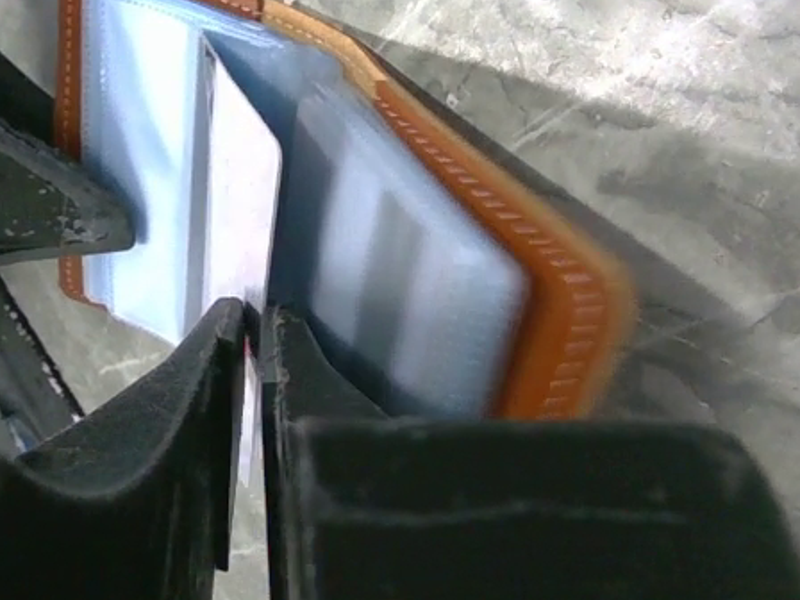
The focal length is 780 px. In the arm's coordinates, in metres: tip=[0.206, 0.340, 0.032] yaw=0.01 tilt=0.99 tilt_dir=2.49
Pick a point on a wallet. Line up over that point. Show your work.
Wallet: at (316, 204)
Going straight down, the gripper lands at: (344, 284)
Offset right in the image ≈ 0.001 m
Offset up in the image ≈ 0.020 m
Image right, in the arm's axes = (cos(yaw), sin(yaw)) = (cos(0.01), sin(0.01)) = (1.000, 0.010)
Image up, in the arm's axes = (-sin(yaw), cos(yaw)) = (-0.010, 1.000)
Move = offset right × image right + offset up × image up = 0.001 × (1.000, 0.010) + 0.020 × (-0.010, 1.000) = (0.001, 0.020) m
Target = tip + move = (0.206, 0.340) + (0.001, 0.020) = (0.207, 0.360) m
Length of the move = √(0.001² + 0.020²) = 0.02002 m
Already lined up (within 0.02 m)? 0.02002 ≥ 0.02, so no
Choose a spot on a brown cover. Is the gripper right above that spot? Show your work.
Brown cover: at (579, 313)
Going straight down, the gripper lands at: (344, 284)
Offset right in the image ≈ 0.058 m
Offset up in the image ≈ 0.018 m (measured parallel to the ground, though from here the point appears below the landing spot)
Image right, in the arm's axes = (cos(yaw), sin(yaw)) = (cos(0.01), sin(0.01)) = (1.000, 0.010)
Image up, in the arm's axes = (-sin(yaw), cos(yaw)) = (-0.010, 1.000)
Move = offset right × image right + offset up × image up = 0.058 × (1.000, 0.010) + 0.018 × (-0.010, 1.000) = (0.058, 0.019) m
Target = tip + move = (0.206, 0.340) + (0.058, 0.019) = (0.264, 0.359) m
Length of the move = √(0.058² + 0.019²) = 0.061 m
Lined up (within 0.02 m)? 0.061 ≥ 0.02, so no
